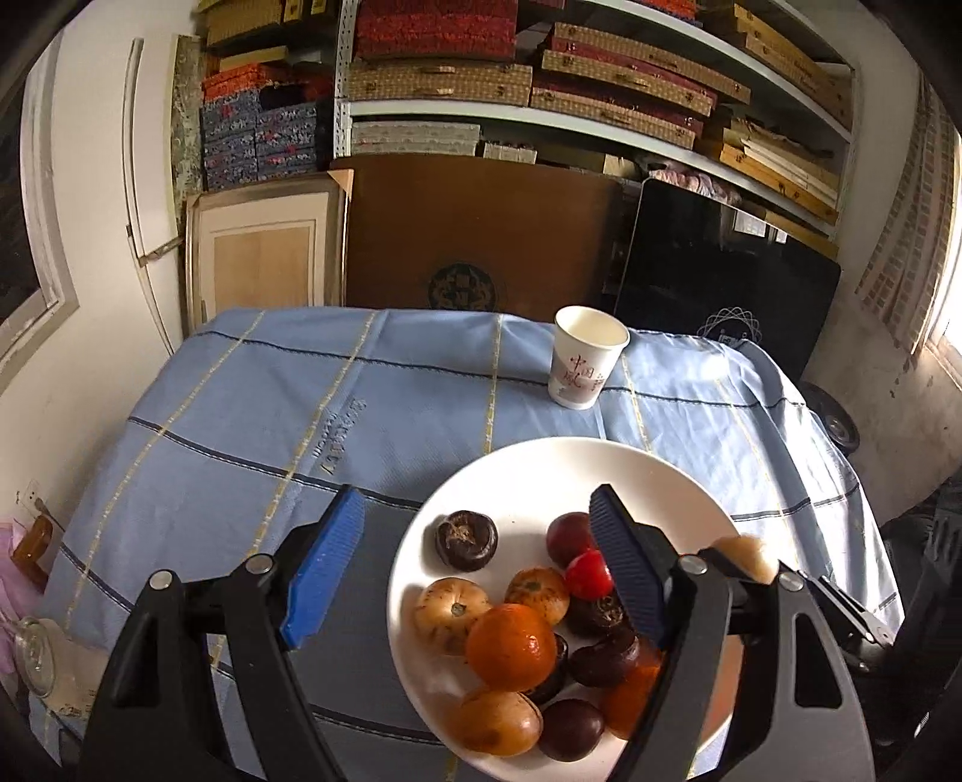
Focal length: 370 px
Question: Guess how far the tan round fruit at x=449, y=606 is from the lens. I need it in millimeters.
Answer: About 174 millimeters.

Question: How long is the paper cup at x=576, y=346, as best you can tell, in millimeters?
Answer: About 102 millimeters.

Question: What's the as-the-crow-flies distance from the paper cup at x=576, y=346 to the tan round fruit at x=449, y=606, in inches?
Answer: About 9.2 inches.

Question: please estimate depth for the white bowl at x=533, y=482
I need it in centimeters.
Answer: About 26.9 centimeters.

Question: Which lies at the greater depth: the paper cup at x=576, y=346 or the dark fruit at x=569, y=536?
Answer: The paper cup.

